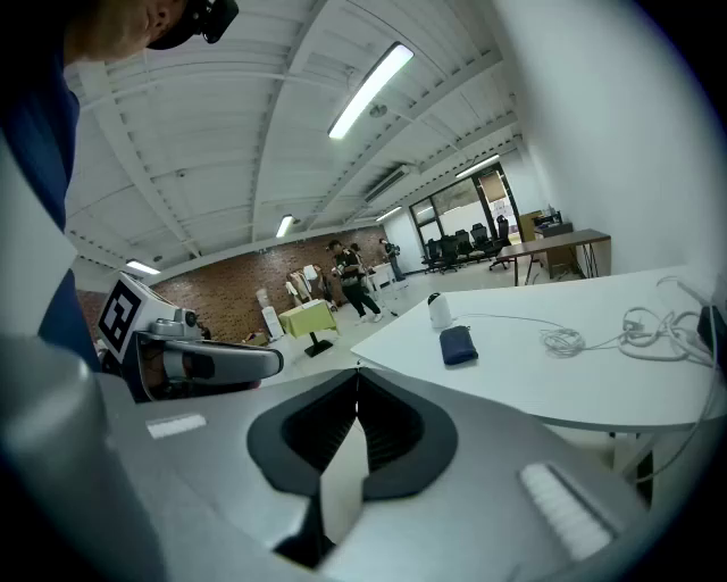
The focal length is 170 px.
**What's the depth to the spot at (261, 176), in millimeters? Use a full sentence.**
The spot at (261, 176) appears at a camera distance of 2012 mm.

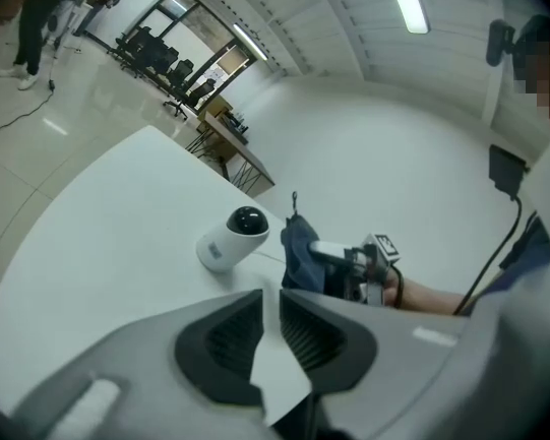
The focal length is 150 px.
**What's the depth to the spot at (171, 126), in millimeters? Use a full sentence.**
The spot at (171, 126) appears at a camera distance of 2100 mm.

